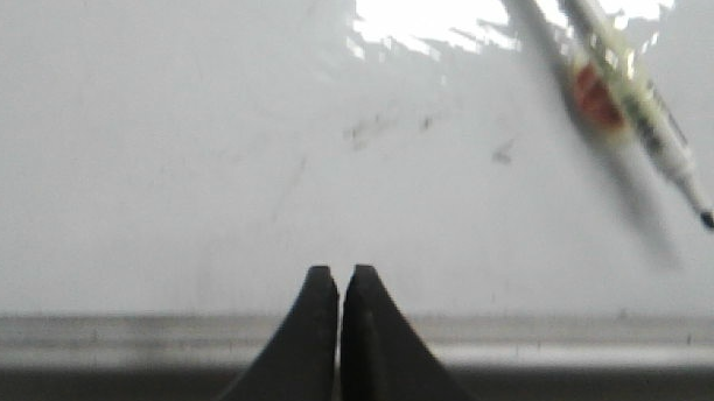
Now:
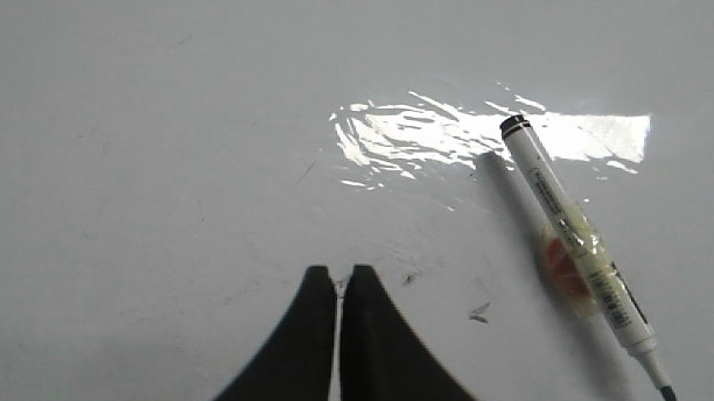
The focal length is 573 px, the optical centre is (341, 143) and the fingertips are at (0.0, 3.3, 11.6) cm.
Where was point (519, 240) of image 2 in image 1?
[546, 69]
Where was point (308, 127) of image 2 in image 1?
out of view
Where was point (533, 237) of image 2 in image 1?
[561, 64]
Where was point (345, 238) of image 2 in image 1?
[356, 85]
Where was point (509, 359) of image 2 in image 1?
[534, 197]
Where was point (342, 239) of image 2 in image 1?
[352, 87]
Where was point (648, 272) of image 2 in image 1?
[688, 92]
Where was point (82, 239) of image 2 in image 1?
[77, 106]
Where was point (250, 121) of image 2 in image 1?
out of view
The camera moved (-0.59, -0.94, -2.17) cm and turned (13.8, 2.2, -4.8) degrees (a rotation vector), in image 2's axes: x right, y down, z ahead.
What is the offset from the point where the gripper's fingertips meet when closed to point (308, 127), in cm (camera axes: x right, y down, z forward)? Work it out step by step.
Match in image 1: out of view, so can't triangulate
Depth by eye ≈ 29.1 cm
Right of the camera = (x - centre x) × depth / focal length = (308 - 341) × 29.1 / 573 = -1.7 cm
Down from the camera = (y - centre y) × depth / focal length = (127 - 143) × 29.1 / 573 = -0.8 cm
Offset = (right, down, depth) - fingertips = (-1.7, -0.8, 29.1) - (0.0, 3.3, 11.6) = (-1.7, -4.1, 17.5) cm
If I closed now, would that point be between the fingertips? no
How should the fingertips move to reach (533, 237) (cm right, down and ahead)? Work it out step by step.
Match in image 1: (561, 64)
Lens distortion: small, but there's too little parallax to triangulate reliably
Depth by eye ≈ 27.4 cm
Right of the camera = (x - centre x) × depth / focal length = (533 - 341) × 27.4 / 573 = 9.2 cm
Down from the camera = (y - centre y) × depth / focal length = (237 - 143) × 27.4 / 573 = 4.5 cm
Offset = (right, down, depth) - fingertips = (9.2, 4.5, 27.4) - (0.0, 3.3, 11.6) = (9.2, 1.2, 15.8) cm
If I closed now, would that point be between the fingertips? no
